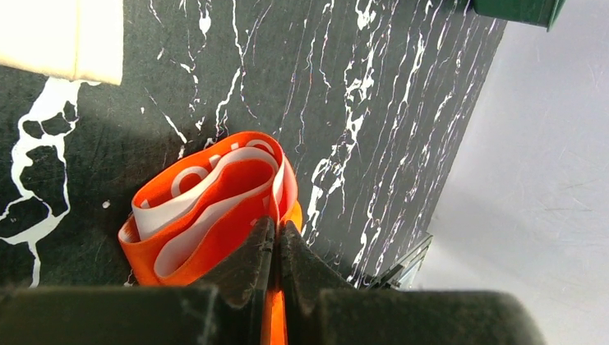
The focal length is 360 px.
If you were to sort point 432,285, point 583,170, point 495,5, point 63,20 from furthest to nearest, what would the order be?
point 432,285 > point 583,170 > point 495,5 > point 63,20

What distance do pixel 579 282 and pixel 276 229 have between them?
0.766 meters

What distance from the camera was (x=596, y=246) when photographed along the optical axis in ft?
2.131

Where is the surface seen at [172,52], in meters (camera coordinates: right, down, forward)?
(-0.051, -0.046, 0.134)

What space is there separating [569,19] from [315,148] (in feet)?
2.083

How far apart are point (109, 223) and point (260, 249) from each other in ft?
0.241

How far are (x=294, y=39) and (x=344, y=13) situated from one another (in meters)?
0.051

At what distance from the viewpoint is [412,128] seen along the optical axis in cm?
42.2

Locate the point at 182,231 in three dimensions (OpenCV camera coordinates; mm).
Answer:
(-49, 23, 137)

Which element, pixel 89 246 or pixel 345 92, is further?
pixel 345 92

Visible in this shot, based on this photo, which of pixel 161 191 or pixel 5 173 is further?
pixel 161 191

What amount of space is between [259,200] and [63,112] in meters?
0.074

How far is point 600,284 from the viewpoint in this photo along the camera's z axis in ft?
2.141

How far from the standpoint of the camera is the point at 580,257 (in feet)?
2.176

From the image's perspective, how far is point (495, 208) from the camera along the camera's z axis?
732 mm

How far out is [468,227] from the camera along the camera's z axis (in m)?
0.766

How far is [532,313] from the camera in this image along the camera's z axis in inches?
28.24

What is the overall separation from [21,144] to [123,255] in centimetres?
6.4

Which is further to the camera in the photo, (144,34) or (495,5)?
(495,5)

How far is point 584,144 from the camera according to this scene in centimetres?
64.2

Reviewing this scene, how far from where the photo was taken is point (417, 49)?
1.129 ft

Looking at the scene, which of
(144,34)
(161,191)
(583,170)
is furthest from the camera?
(583,170)

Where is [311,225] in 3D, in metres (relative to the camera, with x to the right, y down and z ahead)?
(0.006, 0.044, 0.292)
